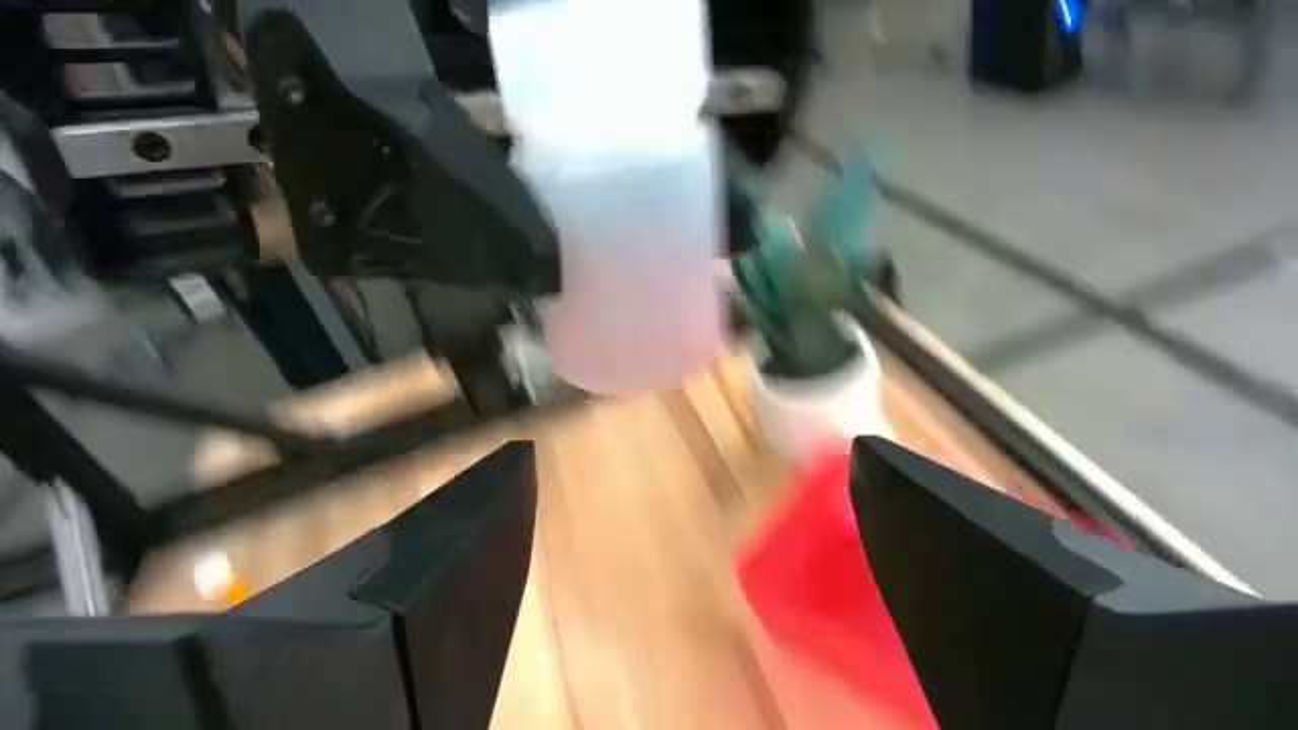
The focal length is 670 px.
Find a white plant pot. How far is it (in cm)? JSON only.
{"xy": [818, 412], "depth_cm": 48.9}
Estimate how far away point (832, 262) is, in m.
0.410
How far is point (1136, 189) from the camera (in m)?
2.236
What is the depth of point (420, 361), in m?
0.806
